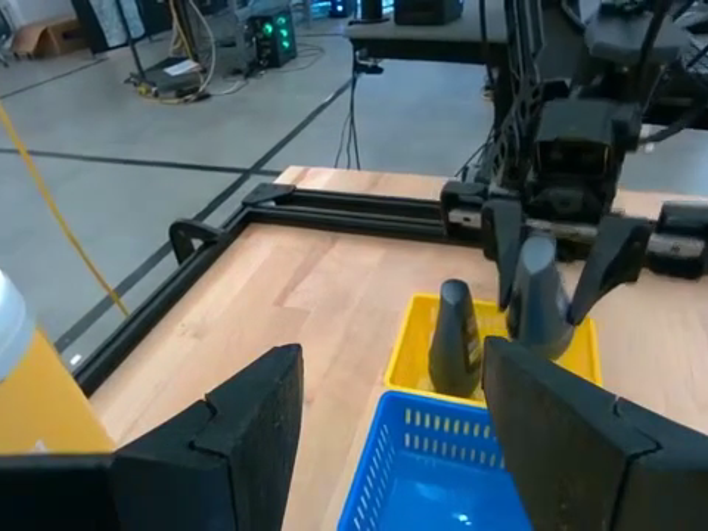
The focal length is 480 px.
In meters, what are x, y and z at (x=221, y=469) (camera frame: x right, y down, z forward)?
(-0.016, 0.024, 0.056)

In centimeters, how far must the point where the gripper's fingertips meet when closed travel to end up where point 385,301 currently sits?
40.7

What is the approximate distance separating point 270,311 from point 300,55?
5.03 meters

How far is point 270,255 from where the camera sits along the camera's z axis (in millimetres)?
600

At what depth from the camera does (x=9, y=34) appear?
17.271 feet

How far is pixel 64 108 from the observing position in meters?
4.17

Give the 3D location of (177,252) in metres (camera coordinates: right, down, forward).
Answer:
(-0.233, -0.017, 0.627)

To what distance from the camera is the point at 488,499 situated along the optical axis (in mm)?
332

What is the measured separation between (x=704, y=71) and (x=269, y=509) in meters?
0.92

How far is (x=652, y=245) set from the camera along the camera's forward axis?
317mm

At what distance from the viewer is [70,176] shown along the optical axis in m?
2.97

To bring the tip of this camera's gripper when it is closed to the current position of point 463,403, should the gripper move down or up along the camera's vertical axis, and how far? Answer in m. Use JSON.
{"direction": "down", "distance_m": 0.076}

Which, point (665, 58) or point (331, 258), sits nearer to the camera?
point (665, 58)

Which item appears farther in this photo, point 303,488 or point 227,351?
point 227,351

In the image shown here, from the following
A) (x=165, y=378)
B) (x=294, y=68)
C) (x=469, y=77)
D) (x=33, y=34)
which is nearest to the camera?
(x=165, y=378)

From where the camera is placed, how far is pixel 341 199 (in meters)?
0.67

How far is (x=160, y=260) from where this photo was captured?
6.946 feet

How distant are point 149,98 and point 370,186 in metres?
4.17

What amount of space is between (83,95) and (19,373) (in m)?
5.15

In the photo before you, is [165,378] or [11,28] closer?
[165,378]

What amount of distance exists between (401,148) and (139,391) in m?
2.60

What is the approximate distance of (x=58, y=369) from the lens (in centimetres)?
25.5

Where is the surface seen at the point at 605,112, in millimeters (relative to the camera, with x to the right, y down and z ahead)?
(159, -97, 304)

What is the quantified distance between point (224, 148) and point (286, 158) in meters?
0.50

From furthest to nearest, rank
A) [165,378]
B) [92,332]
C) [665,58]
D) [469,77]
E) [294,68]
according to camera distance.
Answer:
[294,68] > [469,77] > [92,332] > [165,378] > [665,58]

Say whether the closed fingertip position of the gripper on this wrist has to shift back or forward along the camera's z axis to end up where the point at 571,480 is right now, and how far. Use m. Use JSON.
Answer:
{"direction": "back", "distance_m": 0.038}

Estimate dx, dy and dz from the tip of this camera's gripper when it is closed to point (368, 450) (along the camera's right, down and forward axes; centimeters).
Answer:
(0.1, 10.0, 19.8)
